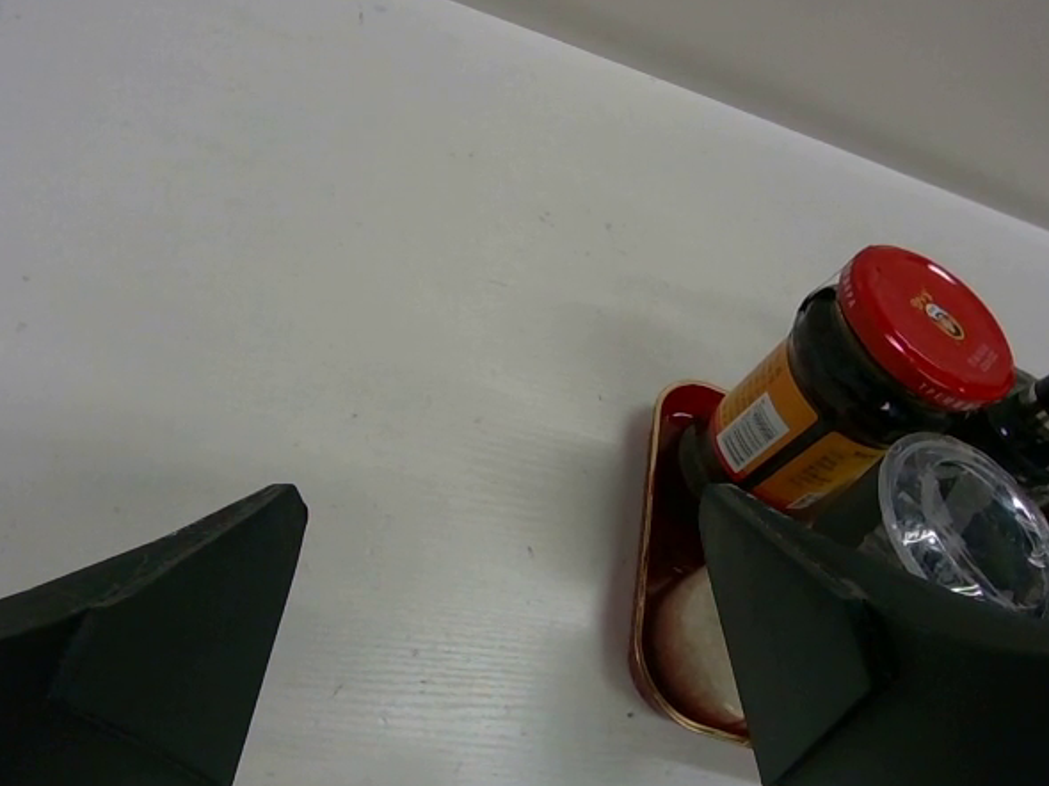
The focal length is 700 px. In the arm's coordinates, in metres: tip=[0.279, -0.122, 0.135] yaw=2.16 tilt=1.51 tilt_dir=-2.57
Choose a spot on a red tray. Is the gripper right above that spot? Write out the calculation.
Red tray: at (669, 534)
Spot straight below the gripper: (380, 663)
Offset right in the image ≈ 0.117 m
Offset up in the image ≈ 0.065 m
Image right, in the arm's axes = (cos(yaw), sin(yaw)) = (cos(2.16), sin(2.16)) = (-0.556, 0.831)
Image up, in the arm's axes = (-sin(yaw), cos(yaw)) = (-0.831, -0.556)
Move = offset right * image right + offset up * image up = 0.117 * (-0.556, 0.831) + 0.065 * (-0.831, -0.556) = (-0.119, 0.061) m
New position = tip + move = (0.279, -0.122) + (-0.119, 0.061) = (0.160, -0.061) m
Length of the move = sqrt((-0.119)^2 + 0.061^2) = 0.134 m
Lined up (within 0.02 m)? 0.134 >= 0.02, so no
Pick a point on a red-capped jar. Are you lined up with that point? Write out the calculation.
Red-capped jar: at (895, 351)
Spot straight below the gripper: (380, 663)
Offset right in the image ≈ 0.123 m
Offset up in the image ≈ 0.068 m
Image right, in the arm's axes = (cos(yaw), sin(yaw)) = (cos(2.16), sin(2.16)) = (-0.556, 0.831)
Image up, in the arm's axes = (-sin(yaw), cos(yaw)) = (-0.831, -0.556)
Move = offset right * image right + offset up * image up = 0.123 * (-0.556, 0.831) + 0.068 * (-0.831, -0.556) = (-0.125, 0.064) m
New position = tip + move = (0.279, -0.122) + (-0.125, 0.064) = (0.154, -0.058) m
Length of the move = sqrt((-0.125)^2 + 0.064^2) = 0.140 m
Lined up (within 0.02 m)? 0.140 >= 0.02, so no
